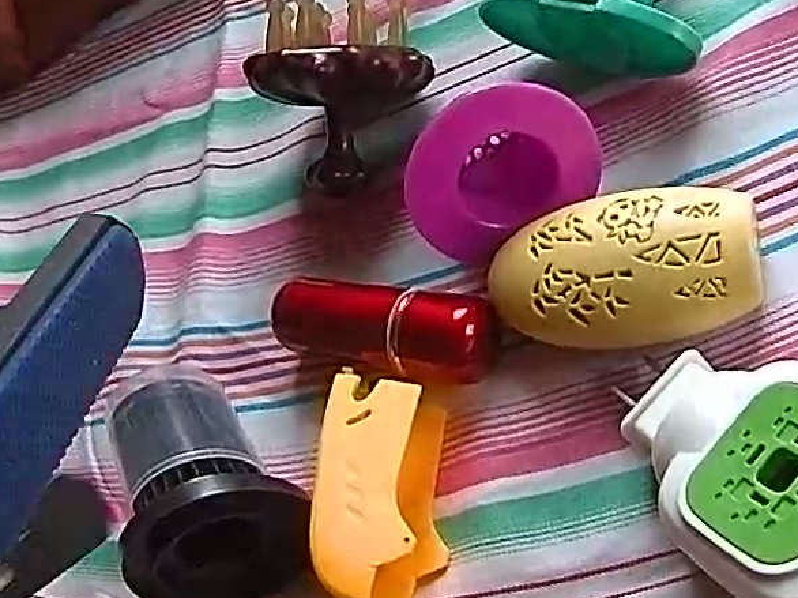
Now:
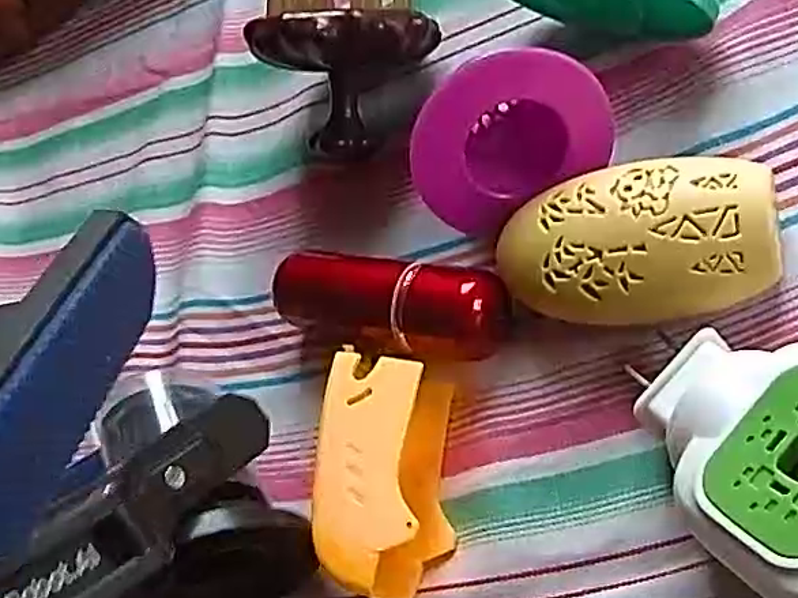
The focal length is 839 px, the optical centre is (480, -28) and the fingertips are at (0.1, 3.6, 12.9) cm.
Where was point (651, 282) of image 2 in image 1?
[637, 307]
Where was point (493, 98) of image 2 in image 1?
[485, 132]
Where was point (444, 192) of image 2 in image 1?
[438, 222]
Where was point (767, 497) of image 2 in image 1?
[747, 508]
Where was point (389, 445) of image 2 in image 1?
[387, 464]
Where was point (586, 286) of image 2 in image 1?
[574, 311]
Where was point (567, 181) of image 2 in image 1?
[555, 211]
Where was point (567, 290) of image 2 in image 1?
[556, 315]
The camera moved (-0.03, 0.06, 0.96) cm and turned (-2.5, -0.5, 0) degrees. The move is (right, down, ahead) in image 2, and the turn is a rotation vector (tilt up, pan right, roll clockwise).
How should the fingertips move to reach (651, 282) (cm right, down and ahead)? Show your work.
Match in image 1: (637, 307)
Lens distortion: too large to triangulate
Depth ≈ 19.0 cm
Right of the camera ≈ 4.1 cm
Down from the camera ≈ 7.5 cm
From the fingertips = (right, down, depth) - fingertips = (4.1, 7.5, 19.0) - (0.1, 3.6, 12.9) = (4.0, 3.9, 6.1) cm
Is that point where the fingertips would close? no
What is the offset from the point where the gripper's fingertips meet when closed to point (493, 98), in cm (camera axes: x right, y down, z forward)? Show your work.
Match in image 1: (485, 132)
Lens distortion: small
With the camera's turn undone = (485, 132) rotated by (2.5, 0.5, 0) degrees = (492, 94)
Shift in y = 94 - 98 = -4 px, too small to triangulate
Depth ≈ 22.2 cm
Right of the camera = (x - centre x) · depth / focal length = (493 - 480) · 22.2 / 839 = 0.3 cm
Down from the camera = (y - centre y) · depth / focal length = (98 - (-28)) · 22.2 / 839 = 3.3 cm
From the fingertips = (right, down, depth) - fingertips = (0.3, 3.3, 22.2) - (0.1, 3.6, 12.9) = (0.2, -0.3, 9.3) cm
Is that point where the fingertips would close? no
